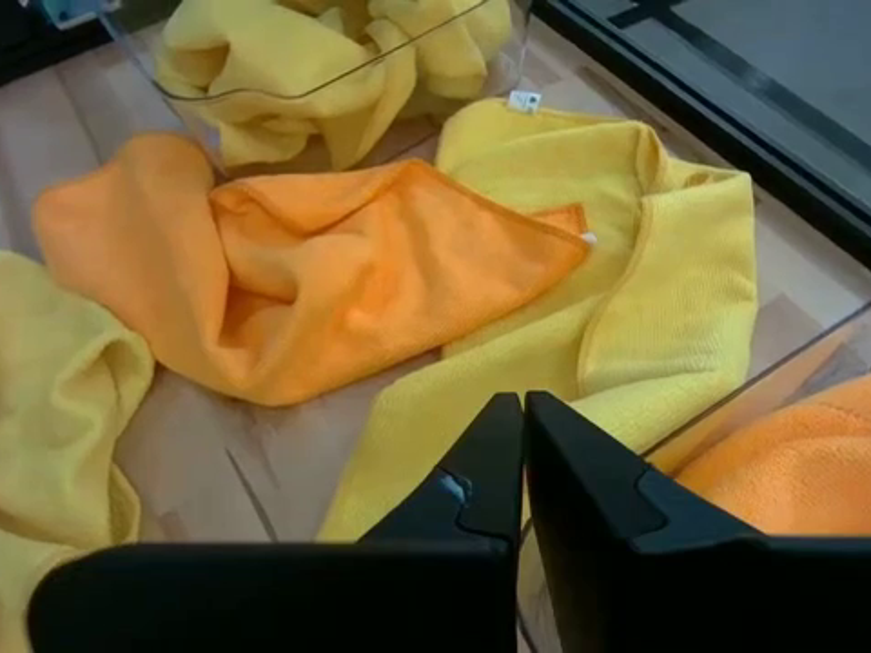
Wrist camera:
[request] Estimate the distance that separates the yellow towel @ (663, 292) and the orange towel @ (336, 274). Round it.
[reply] ~18 cm.
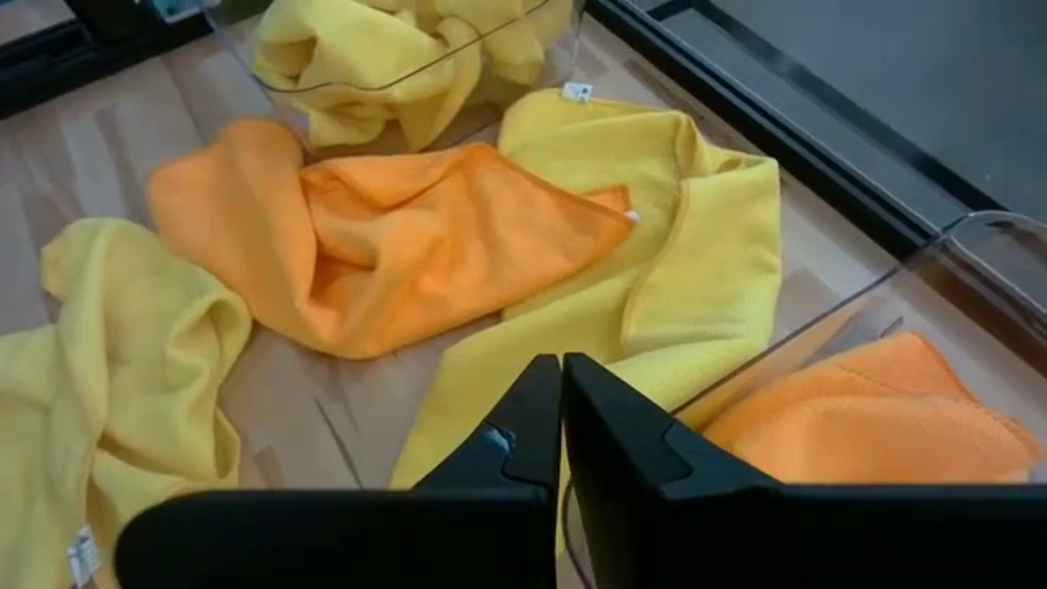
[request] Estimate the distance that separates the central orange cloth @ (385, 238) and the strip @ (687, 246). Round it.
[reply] ~18 cm.
